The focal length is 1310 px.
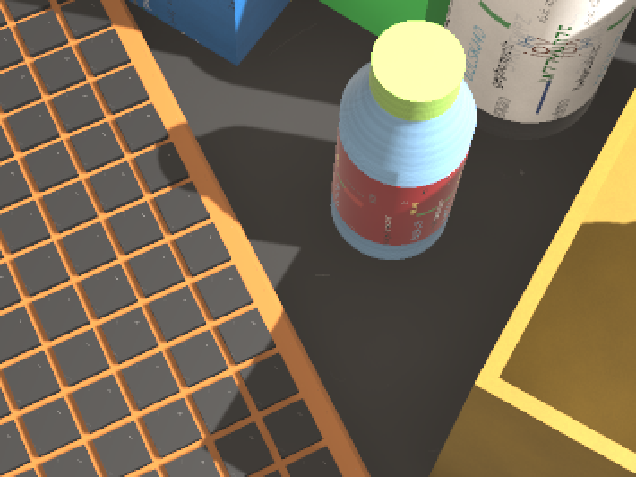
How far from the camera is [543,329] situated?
19.53 inches

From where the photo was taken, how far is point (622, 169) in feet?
1.716

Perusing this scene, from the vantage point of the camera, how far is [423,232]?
48.9cm

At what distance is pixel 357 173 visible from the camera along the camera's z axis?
1.484 feet

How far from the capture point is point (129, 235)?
49.0cm

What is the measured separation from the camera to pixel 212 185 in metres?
0.502

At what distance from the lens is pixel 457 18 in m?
0.491

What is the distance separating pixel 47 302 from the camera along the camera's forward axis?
47.9 centimetres

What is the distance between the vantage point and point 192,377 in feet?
1.541
